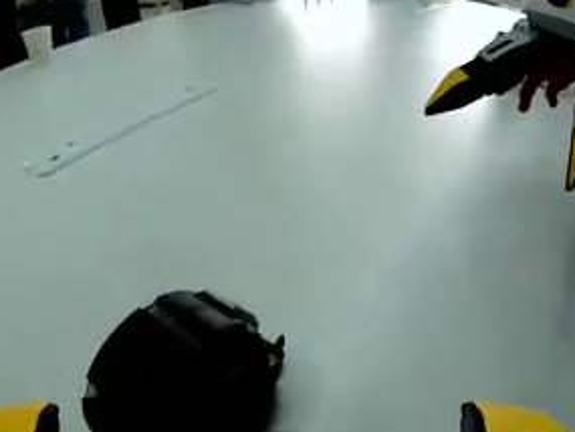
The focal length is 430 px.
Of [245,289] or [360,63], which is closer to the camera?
[245,289]

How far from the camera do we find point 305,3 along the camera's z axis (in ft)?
4.423

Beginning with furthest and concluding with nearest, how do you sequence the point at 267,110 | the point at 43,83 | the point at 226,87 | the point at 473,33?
the point at 473,33, the point at 43,83, the point at 226,87, the point at 267,110

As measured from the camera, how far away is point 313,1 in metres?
1.374

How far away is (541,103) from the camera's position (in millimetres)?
616

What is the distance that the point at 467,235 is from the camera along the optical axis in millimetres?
336

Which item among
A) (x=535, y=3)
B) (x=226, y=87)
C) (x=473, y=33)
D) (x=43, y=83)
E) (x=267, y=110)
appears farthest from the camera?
(x=473, y=33)

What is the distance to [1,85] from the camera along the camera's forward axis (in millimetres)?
722

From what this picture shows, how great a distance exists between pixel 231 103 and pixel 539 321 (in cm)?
46.2

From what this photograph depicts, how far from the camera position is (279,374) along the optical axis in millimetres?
233

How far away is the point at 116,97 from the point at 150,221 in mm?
339

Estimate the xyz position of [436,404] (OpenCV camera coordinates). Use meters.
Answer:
(0.086, 0.108, 0.217)

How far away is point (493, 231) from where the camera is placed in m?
0.340

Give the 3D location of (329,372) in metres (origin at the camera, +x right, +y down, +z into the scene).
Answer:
(0.025, 0.092, 0.238)

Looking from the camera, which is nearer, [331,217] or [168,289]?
[168,289]

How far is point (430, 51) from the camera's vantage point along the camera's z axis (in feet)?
2.756

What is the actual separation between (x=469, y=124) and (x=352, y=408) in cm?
43.8

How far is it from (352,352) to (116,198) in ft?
0.853

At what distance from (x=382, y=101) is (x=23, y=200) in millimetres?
474

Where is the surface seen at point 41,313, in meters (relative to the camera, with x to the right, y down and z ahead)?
(-0.177, 0.071, 0.265)

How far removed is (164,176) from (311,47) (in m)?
0.535

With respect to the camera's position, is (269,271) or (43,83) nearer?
(269,271)

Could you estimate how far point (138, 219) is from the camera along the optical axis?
1.159 feet
